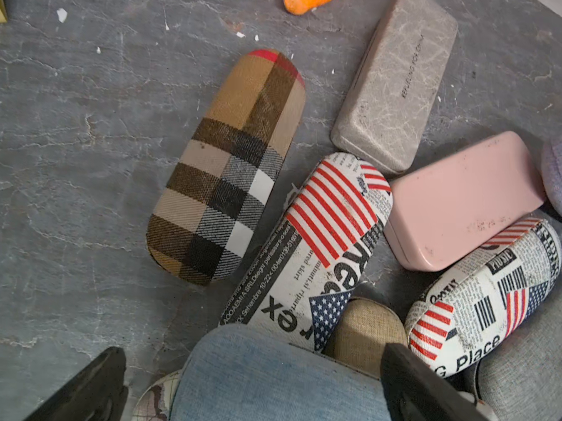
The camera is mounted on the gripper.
Can you tell me if the brown plaid case located at (207, 211) is too wide for a gripper that opens to 0.094 metres?
a. No
b. Yes
a
With respect to the image's vertical axis, is the brown plaid case located at (207, 211) displaced down or up from the flag-print case located at (291, 295)?
a. up
b. down
a
